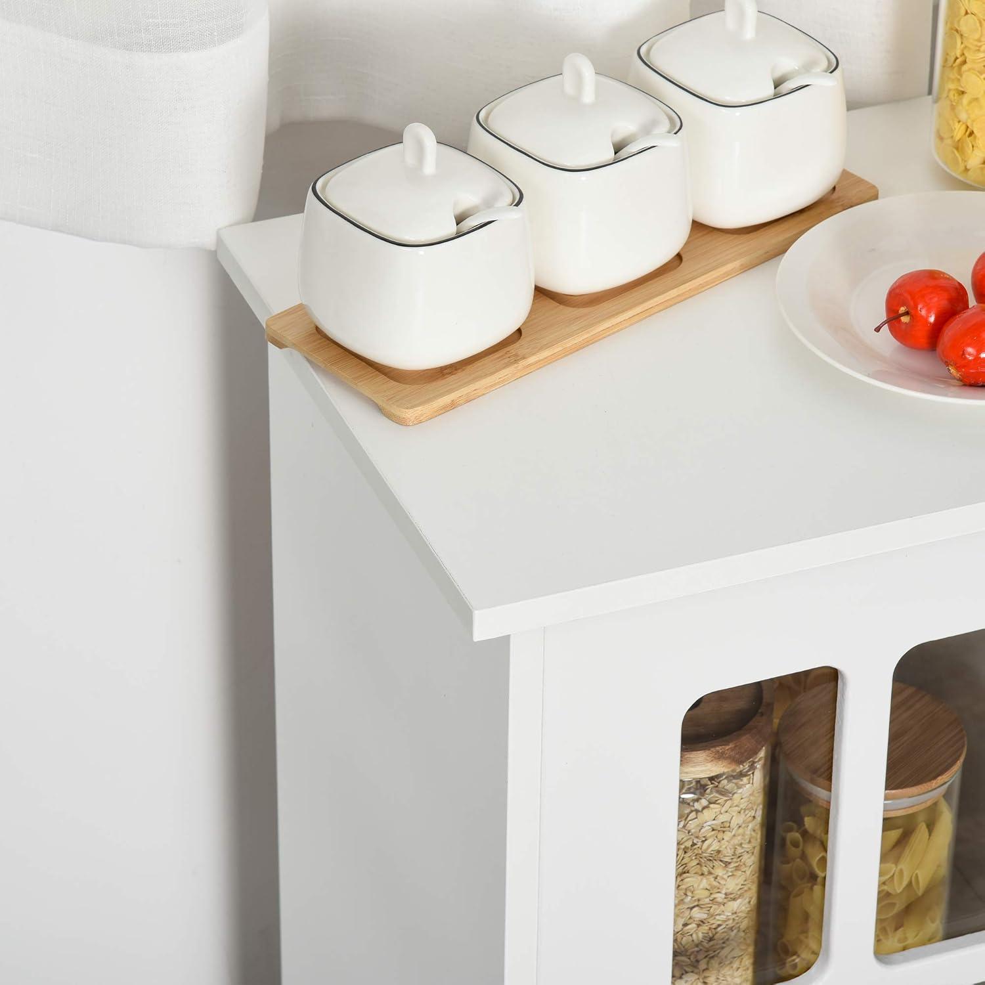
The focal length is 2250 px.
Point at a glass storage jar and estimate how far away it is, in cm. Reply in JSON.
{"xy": [903, 825], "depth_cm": 111.8}
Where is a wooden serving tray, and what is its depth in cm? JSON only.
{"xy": [563, 314], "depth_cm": 107.9}
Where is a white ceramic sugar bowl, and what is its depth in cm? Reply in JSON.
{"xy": [415, 255], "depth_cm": 98.6}
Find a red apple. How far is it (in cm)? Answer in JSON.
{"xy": [923, 306], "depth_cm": 104.7}
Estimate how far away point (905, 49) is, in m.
1.269
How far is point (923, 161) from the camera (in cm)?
122.1
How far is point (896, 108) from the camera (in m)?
1.279
